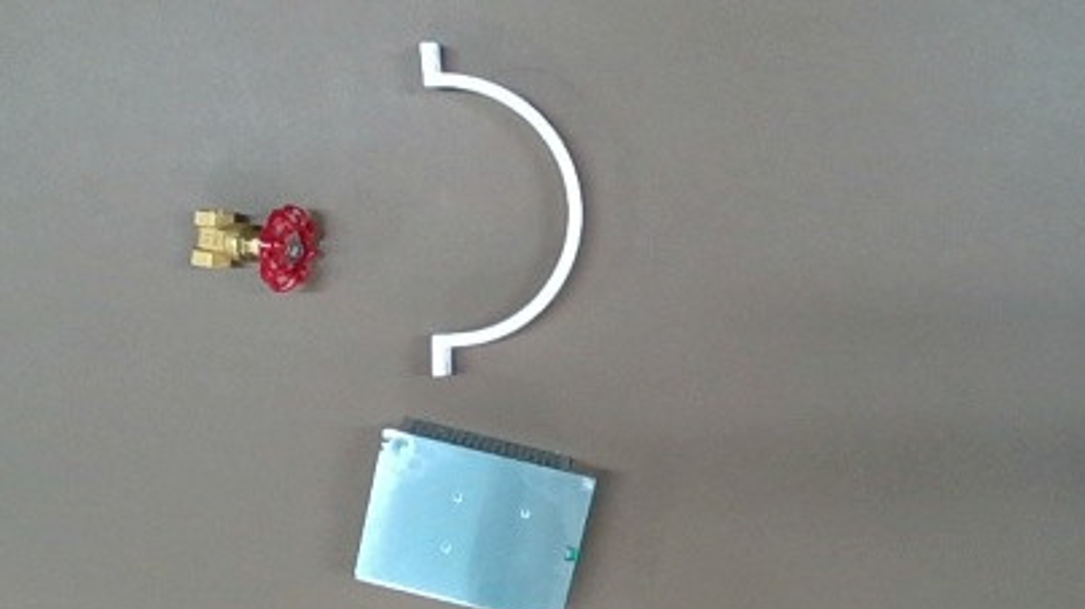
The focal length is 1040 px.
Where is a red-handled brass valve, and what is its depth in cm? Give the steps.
Pixel: (226, 240)
Edge pixels: (197, 248), (318, 248)
Size in pixels = 318 - 197 = 121 px
True size: about 7.3 cm
Distance = focal length * true size / size in pixels = 1040 * 7.3 / 121 = 62.7 cm
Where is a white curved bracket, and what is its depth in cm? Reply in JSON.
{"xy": [436, 79], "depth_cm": 60.4}
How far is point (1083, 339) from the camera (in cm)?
62.4
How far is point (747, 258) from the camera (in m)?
0.630
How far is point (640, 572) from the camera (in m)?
0.664
